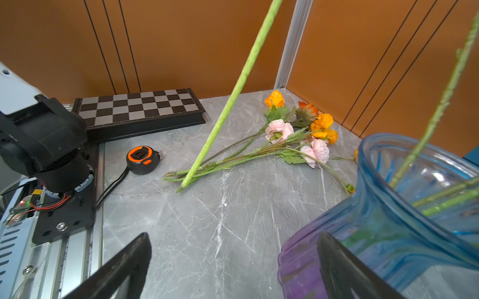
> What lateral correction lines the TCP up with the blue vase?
10.8 centimetres right.
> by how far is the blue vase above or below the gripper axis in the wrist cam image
Moving 1.4 centimetres down aligns it.
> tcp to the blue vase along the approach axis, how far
0.8 centimetres.
